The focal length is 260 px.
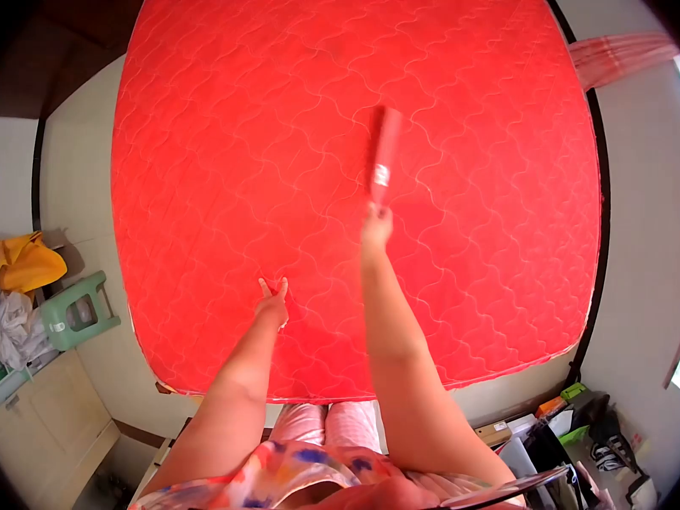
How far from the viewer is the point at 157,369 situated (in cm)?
74.5

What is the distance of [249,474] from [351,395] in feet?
2.103

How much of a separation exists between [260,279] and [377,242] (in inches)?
13.77

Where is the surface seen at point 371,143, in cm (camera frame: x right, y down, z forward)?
(7.8, -27.6, 60.2)

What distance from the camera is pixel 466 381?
0.759 meters

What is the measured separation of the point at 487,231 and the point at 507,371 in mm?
546

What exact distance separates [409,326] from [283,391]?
580 mm

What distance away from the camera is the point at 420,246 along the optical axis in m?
0.666

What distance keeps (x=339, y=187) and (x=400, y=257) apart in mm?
237

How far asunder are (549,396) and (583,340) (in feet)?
1.524

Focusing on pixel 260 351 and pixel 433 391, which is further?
pixel 260 351

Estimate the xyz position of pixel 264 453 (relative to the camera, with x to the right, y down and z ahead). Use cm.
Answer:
(-9.6, 24.8, 24.8)

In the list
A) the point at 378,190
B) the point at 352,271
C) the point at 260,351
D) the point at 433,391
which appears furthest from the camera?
the point at 352,271

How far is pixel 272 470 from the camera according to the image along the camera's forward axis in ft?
0.752

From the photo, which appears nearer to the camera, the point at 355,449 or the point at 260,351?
the point at 355,449

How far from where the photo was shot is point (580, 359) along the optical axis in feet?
3.697

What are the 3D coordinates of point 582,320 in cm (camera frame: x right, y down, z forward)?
(103.3, 26.8, 71.7)

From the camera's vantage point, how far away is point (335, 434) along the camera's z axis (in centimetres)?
60.1

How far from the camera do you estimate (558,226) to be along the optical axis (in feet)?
2.162

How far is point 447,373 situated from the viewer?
0.750m

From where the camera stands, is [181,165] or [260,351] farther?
[181,165]

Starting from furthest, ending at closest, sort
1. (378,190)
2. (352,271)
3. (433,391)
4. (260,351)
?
(352,271) → (378,190) → (260,351) → (433,391)

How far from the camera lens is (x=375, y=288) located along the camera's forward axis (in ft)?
1.459
